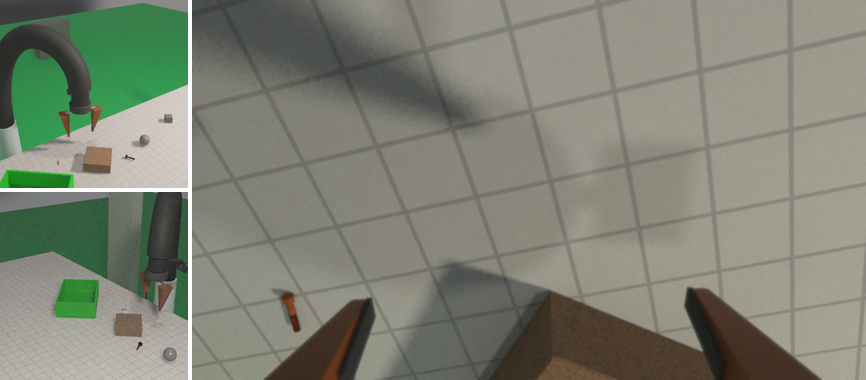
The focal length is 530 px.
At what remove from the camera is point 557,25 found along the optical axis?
16.2 cm

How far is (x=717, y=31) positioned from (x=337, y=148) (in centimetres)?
13.2

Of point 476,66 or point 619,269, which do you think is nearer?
point 476,66

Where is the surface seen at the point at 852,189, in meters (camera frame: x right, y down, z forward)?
(0.117, 0.000, 0.190)

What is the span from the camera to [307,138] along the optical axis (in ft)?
0.600

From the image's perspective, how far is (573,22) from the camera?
0.531 ft

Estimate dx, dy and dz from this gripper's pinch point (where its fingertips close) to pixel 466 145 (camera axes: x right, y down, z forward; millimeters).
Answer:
(-22, -46, 41)

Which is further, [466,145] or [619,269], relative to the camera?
[619,269]

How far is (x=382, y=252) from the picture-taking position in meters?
0.207

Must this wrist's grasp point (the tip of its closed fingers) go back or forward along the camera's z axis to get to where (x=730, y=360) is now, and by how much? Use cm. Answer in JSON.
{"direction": "back", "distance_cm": 2.7}

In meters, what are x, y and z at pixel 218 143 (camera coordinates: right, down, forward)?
(-0.109, -0.016, 0.184)

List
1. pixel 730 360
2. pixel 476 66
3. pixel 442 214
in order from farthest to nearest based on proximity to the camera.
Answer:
pixel 442 214 → pixel 476 66 → pixel 730 360

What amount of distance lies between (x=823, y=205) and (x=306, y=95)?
18.7 cm

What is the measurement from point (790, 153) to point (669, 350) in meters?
0.094

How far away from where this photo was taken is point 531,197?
193 millimetres

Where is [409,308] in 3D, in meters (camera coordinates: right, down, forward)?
(-0.050, 0.050, 0.221)

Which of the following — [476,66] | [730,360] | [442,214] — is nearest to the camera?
[730,360]

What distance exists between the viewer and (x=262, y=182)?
0.629ft

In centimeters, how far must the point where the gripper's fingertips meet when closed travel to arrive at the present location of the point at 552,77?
7.3

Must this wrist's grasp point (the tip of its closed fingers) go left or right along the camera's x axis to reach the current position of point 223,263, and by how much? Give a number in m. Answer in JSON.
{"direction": "left", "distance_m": 0.123}

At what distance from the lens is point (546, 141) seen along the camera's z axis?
7.17 inches

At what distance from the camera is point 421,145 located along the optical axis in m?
0.184

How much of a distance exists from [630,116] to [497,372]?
0.427 ft

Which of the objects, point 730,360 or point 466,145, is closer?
point 730,360

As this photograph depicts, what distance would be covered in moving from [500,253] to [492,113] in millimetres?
59

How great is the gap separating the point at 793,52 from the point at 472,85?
0.103m

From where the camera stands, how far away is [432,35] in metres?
0.165
